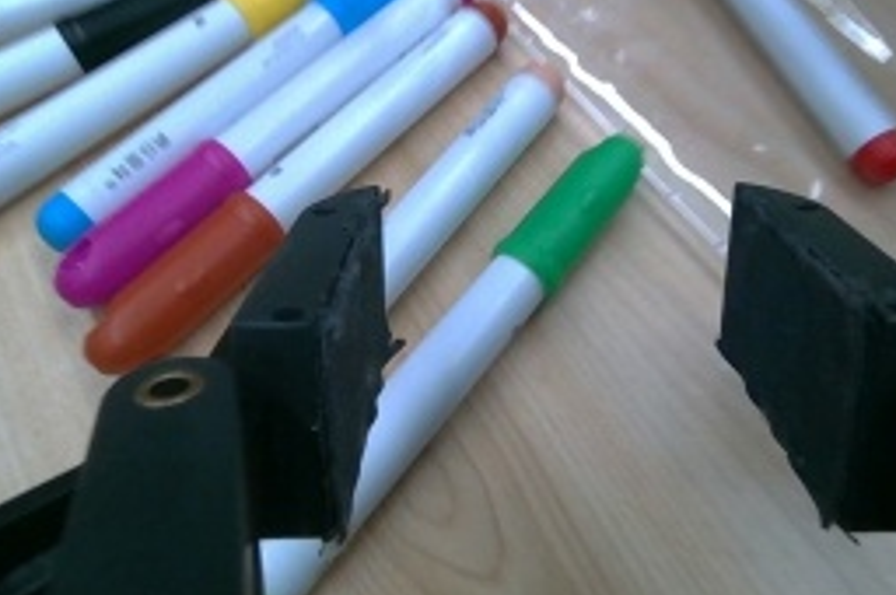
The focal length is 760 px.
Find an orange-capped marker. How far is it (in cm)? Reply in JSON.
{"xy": [162, 306], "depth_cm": 16.0}
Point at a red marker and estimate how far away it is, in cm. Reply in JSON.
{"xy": [855, 120], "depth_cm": 19.7}
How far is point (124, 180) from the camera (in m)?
0.18
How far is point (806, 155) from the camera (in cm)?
20.7
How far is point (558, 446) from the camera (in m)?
0.16
